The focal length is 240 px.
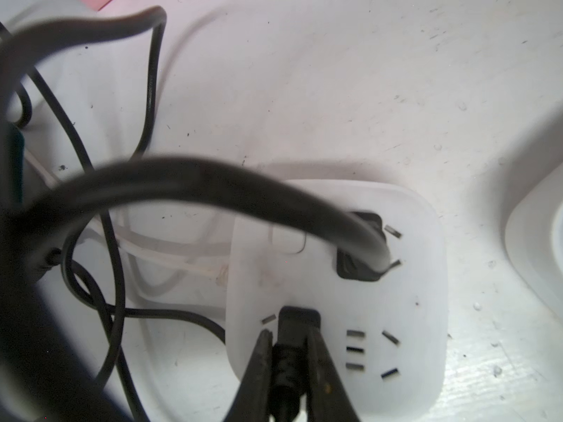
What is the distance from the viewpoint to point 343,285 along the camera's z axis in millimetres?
104

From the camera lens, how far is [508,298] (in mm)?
113

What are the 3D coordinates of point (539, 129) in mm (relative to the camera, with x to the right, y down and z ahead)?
(130, -38, 114)

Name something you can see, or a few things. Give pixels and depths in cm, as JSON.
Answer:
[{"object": "power strip", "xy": [409, 292], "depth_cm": 9.9}]

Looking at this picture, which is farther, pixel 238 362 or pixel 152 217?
pixel 152 217

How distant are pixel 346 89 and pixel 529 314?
0.468ft

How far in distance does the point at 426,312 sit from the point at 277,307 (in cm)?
6.3

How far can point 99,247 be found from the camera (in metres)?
0.17

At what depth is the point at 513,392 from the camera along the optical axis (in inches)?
4.40

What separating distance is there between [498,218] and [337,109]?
0.10 metres

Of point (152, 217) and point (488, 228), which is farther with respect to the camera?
point (152, 217)

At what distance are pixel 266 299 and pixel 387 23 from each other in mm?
159

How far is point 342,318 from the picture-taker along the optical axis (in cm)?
10.3

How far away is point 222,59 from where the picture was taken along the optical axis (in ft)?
0.51

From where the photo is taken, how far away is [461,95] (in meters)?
0.12

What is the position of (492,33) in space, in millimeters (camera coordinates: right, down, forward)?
(114, -90, 122)

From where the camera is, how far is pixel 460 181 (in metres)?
0.12

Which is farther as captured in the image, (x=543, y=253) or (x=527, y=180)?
(x=527, y=180)
